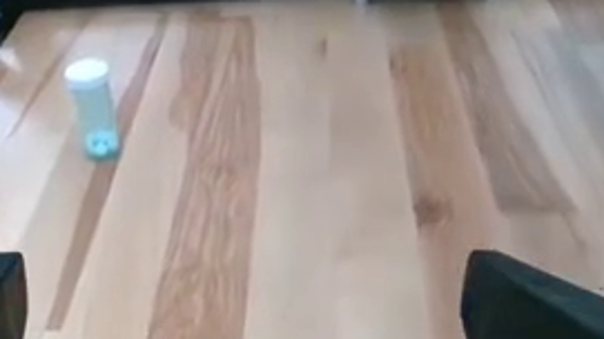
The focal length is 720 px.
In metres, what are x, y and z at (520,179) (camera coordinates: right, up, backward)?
(0.121, -0.006, -0.435)

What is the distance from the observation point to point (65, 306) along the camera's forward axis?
35.6cm

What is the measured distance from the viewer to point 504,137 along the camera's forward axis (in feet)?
1.533

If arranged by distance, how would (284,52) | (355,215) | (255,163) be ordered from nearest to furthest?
(355,215) → (255,163) → (284,52)

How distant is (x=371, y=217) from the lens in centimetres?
41.0

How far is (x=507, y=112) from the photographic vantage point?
0.490 m

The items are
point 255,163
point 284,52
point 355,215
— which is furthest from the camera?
point 284,52

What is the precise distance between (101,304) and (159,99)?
7.78 inches

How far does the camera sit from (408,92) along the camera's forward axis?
51.3 cm

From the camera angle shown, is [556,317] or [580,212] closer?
[556,317]

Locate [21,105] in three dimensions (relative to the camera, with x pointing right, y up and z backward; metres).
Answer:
(-0.210, 0.048, -0.514)

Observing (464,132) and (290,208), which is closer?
(290,208)

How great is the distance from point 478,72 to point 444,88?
3.2 cm

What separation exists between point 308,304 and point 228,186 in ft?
0.341

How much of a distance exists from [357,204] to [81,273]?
15.9 centimetres

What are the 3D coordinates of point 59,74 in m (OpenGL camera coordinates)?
(-0.193, 0.075, -0.550)

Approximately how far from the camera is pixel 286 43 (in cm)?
57.7

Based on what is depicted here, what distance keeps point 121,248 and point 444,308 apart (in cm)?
17.0

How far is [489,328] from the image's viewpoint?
103 millimetres

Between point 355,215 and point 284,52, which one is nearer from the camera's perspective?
point 355,215

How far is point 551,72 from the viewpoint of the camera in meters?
0.529

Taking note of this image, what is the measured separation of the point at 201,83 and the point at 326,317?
0.783 ft

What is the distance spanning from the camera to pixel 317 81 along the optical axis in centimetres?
52.8
